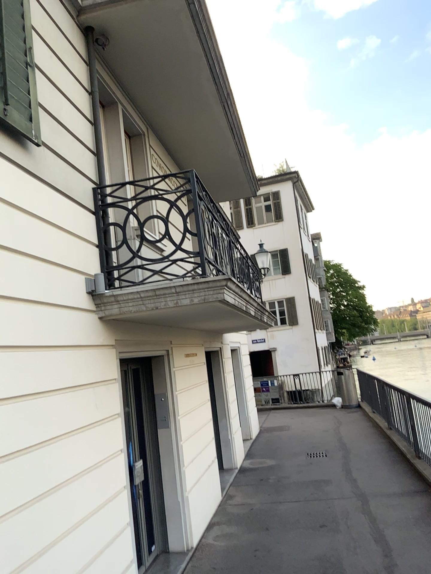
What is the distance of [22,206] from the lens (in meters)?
2.85

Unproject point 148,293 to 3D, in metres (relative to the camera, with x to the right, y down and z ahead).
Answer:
(-0.51, 0.06, 3.61)

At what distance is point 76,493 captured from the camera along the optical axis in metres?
2.98

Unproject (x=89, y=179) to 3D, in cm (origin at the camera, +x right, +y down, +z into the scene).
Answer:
(-105, -88, 398)

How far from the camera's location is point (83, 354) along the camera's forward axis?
3355mm

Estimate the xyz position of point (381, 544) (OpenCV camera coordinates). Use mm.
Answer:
(1629, 2561, 4723)

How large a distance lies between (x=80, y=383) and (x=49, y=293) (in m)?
0.67

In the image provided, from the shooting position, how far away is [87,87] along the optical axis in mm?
4145

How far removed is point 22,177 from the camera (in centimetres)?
289

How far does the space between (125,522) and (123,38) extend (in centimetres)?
425

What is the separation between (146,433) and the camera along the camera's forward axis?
4.95m

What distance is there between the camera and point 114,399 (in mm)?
3758

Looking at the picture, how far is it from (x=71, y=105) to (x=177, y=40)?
142cm

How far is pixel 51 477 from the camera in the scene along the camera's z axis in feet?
8.97

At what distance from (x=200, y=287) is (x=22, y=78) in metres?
1.74

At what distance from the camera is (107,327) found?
3908 millimetres
